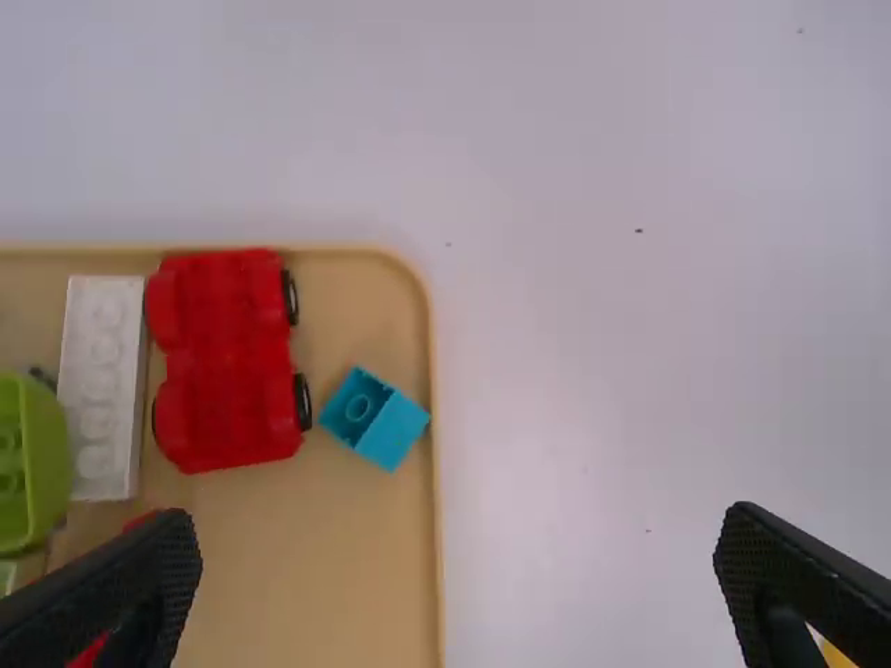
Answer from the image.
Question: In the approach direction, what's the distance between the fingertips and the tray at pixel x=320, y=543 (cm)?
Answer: 11.5 centimetres

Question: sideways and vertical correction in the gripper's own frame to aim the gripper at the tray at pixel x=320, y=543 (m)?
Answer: 0.064 metres to the left, then 0.124 metres down

